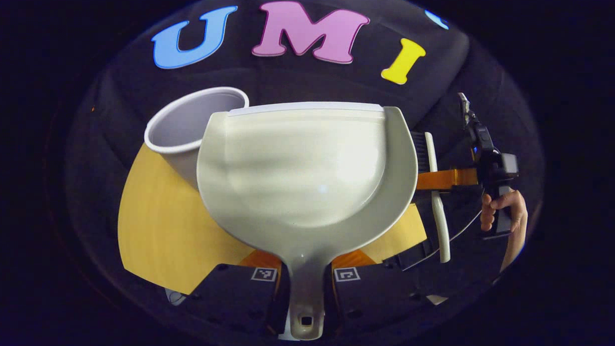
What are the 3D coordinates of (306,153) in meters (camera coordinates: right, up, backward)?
(-0.001, 0.019, -0.129)

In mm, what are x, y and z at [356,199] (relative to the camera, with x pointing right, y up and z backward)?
(43, -26, -131)

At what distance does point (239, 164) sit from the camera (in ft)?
0.425

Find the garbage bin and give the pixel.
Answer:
(185,133)

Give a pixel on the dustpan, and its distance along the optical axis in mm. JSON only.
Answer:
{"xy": [305, 167], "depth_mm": 130}

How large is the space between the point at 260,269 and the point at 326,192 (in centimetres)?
8.5

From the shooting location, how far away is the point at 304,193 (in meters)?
0.131

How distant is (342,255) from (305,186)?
0.069 meters

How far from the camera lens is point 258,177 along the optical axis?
0.428 ft

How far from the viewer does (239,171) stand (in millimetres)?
130

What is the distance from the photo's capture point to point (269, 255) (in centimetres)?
9.3

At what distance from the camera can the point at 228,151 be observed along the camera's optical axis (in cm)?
12.8

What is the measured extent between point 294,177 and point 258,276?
90 mm

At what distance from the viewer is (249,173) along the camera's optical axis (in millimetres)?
130

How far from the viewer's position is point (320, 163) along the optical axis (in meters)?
0.130
